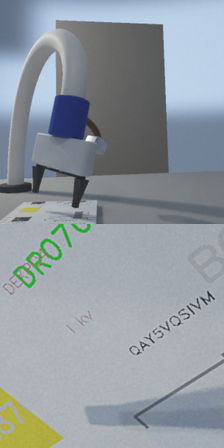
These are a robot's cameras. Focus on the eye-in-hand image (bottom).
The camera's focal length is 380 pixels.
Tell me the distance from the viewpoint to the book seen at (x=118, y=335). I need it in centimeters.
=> About 12.0 centimeters from the camera.
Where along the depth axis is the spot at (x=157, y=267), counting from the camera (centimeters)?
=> Its depth is about 10.7 centimeters.
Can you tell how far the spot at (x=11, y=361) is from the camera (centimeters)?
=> Around 13.1 centimeters.
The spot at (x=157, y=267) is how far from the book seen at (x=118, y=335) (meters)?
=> It comes to 0.026 meters.
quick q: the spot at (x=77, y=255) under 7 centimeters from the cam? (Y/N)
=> N.
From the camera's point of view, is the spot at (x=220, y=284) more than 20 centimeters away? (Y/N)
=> N.
